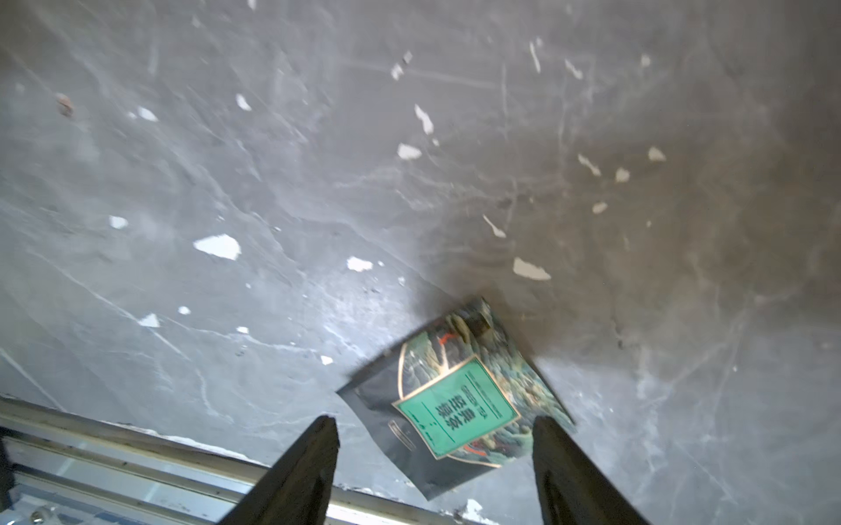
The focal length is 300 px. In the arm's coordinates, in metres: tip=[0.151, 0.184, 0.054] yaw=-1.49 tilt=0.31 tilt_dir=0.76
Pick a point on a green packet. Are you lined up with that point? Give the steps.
Green packet: at (448, 400)
Spot straight below the gripper: (450, 356)
Gap right in the image ≈ -0.001 m
Gap up in the image ≈ -0.022 m
Image right, in the arm's axes = (cos(yaw), sin(yaw)) = (cos(-1.49), sin(-1.49)) = (0.081, -0.997)
Image up, in the arm's axes = (-sin(yaw), cos(yaw)) = (0.997, 0.081)
Move = gap right * image right + gap up * image up = -0.001 * (0.081, -0.997) + (-0.022) * (0.997, 0.081) = (-0.022, -0.001) m
Goal = tip + move = (0.151, 0.184) + (-0.022, -0.001) = (0.129, 0.183) m
Distance to move = sqrt((-0.022)^2 + (-0.001)^2) = 0.022 m
Lined up (within 0.02 m)? 0.022 >= 0.02, so no
